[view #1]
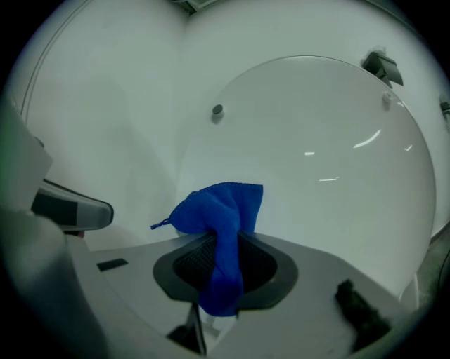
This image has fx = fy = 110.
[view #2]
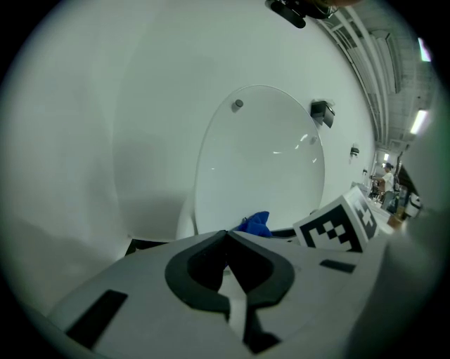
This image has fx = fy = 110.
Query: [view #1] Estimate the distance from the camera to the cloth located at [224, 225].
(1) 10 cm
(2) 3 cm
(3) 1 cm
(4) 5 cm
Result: 1
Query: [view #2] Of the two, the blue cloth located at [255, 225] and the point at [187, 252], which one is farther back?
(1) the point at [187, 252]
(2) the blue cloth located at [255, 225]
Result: 2
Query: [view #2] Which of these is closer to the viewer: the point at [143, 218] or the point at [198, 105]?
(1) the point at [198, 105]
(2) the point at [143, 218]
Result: 1
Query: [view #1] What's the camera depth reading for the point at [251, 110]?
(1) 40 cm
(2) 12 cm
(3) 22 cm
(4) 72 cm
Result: 2
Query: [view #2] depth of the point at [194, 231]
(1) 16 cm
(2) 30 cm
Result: 1
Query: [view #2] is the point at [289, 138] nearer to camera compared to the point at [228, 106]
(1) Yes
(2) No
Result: 2
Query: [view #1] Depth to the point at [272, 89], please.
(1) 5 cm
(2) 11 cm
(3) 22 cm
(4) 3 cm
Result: 2
